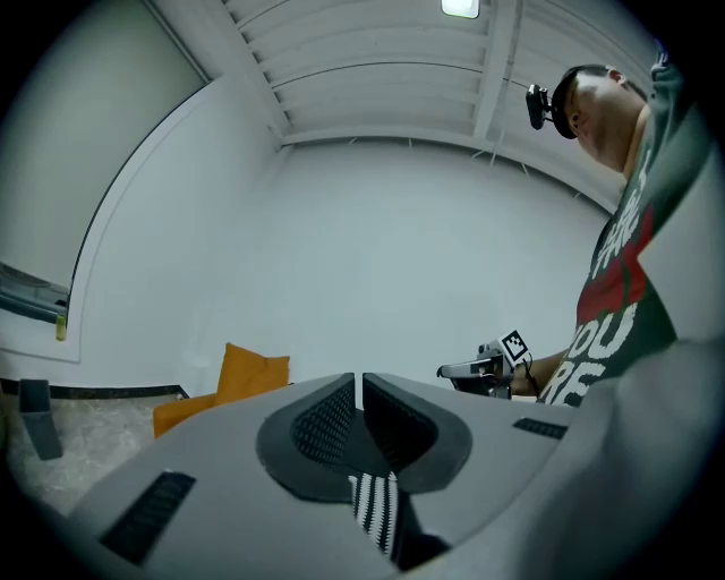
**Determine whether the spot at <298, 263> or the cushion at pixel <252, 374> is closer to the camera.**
the cushion at pixel <252, 374>

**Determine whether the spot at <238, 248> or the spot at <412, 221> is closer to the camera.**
the spot at <412, 221>

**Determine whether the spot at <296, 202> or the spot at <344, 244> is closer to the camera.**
the spot at <344, 244>

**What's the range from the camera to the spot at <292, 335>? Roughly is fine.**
976 mm

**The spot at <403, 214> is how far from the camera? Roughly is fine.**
1060 mm

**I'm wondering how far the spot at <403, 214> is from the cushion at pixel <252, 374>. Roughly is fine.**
1298 mm

